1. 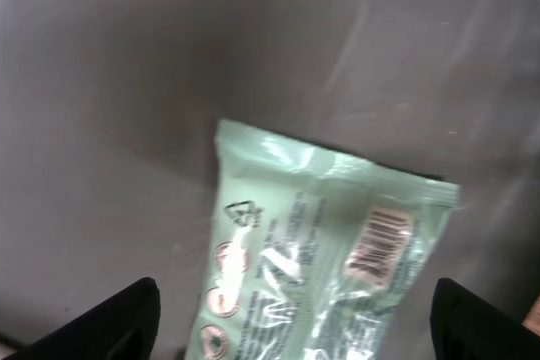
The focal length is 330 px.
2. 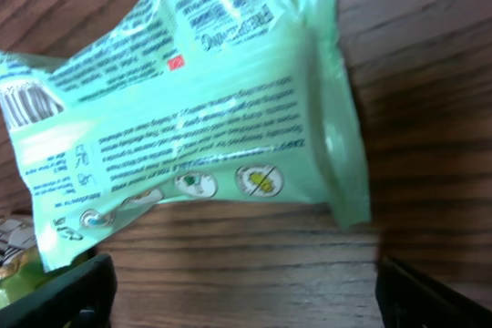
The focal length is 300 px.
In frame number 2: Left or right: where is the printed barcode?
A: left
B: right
A: left
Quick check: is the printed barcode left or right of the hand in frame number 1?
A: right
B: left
A: right
